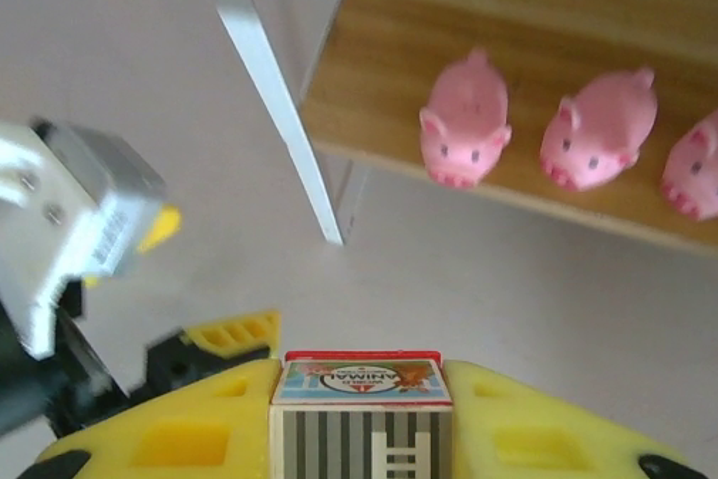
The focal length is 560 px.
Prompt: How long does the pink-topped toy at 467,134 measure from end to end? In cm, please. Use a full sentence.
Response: From one end to the other, the pink-topped toy at 467,134 is roughly 4.8 centimeters.

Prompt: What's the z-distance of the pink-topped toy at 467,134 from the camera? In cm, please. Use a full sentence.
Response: From where the picture was taken, the pink-topped toy at 467,134 is about 20.0 centimeters away.

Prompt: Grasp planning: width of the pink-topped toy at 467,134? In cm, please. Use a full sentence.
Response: The span of the pink-topped toy at 467,134 from edge to edge is 3.2 centimeters.

